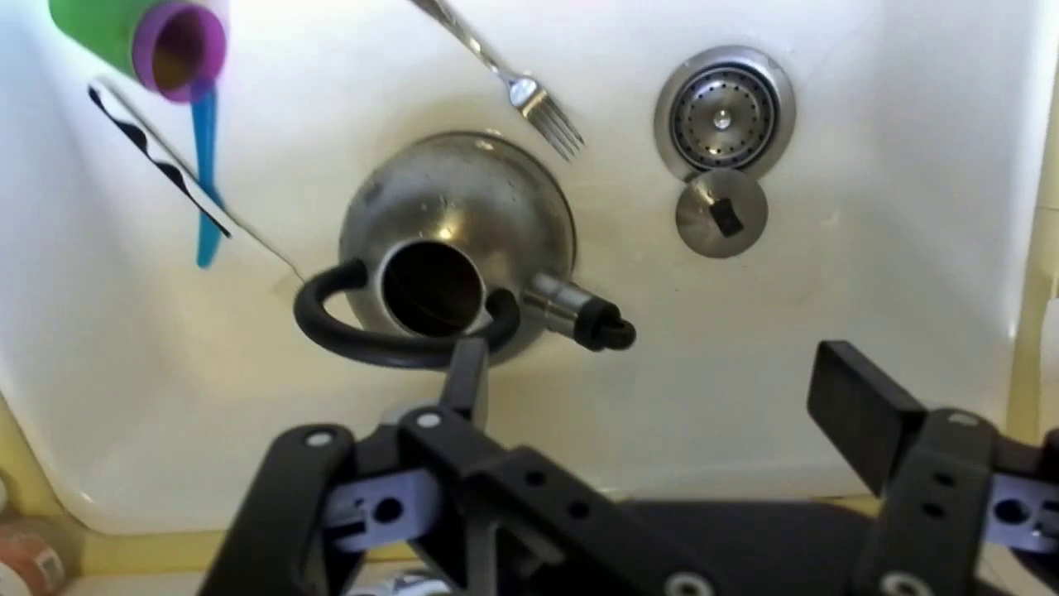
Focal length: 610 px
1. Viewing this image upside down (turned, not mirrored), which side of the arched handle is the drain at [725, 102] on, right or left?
Left.
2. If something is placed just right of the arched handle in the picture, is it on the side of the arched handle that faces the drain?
Yes.
